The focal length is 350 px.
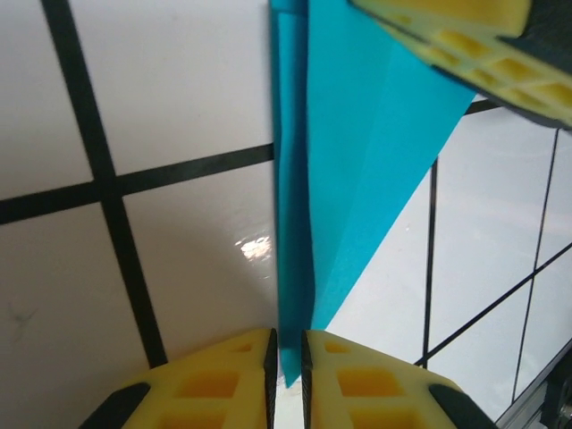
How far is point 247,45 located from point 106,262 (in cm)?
5.2

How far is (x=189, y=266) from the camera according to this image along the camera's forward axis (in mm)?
78

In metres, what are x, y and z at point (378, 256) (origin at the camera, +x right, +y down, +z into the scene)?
(0.031, 0.013, 0.115)

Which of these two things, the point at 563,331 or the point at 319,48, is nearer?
the point at 319,48

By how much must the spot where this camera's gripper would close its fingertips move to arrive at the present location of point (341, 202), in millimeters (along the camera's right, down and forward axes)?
(14, -38, 1)

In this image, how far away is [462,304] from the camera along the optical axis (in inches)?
6.20

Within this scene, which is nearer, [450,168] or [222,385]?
[222,385]

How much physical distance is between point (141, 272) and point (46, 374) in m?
0.03

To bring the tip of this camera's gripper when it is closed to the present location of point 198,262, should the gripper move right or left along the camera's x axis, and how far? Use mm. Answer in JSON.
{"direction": "left", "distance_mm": 21}

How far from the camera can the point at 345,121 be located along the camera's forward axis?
0.290 feet

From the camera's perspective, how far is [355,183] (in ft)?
0.31

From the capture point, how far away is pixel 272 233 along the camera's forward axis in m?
0.09

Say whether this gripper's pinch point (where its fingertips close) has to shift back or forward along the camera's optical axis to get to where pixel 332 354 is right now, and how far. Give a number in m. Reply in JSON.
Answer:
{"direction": "back", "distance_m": 0.019}

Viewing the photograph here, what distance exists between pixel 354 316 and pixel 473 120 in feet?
0.27

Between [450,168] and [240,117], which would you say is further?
[450,168]

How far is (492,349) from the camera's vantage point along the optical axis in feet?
0.63

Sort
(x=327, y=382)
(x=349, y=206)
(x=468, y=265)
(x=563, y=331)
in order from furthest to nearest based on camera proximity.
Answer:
(x=563, y=331), (x=468, y=265), (x=349, y=206), (x=327, y=382)

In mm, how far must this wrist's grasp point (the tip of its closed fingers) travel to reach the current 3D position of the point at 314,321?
11

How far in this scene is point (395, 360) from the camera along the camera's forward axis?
0.237ft

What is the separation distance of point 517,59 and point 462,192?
0.08 meters

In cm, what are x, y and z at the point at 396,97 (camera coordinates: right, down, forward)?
(3.1, -3.3, 9.8)

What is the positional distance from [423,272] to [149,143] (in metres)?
0.11

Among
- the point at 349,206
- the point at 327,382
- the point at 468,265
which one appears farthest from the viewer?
the point at 468,265

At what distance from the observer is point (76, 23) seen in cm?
5.6

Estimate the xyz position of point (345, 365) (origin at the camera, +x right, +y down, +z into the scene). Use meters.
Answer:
(0.012, 0.030, 0.071)

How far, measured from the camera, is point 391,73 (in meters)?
0.10
